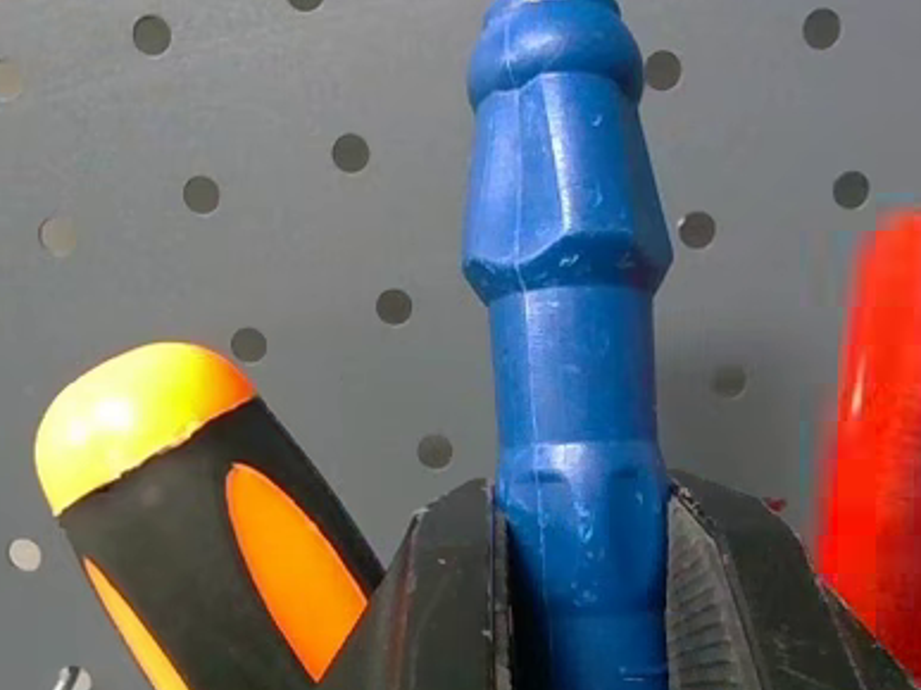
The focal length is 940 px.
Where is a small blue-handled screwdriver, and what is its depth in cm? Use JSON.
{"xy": [567, 241], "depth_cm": 8.9}
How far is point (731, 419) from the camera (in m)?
0.187
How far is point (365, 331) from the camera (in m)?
0.188
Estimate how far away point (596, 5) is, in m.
0.098
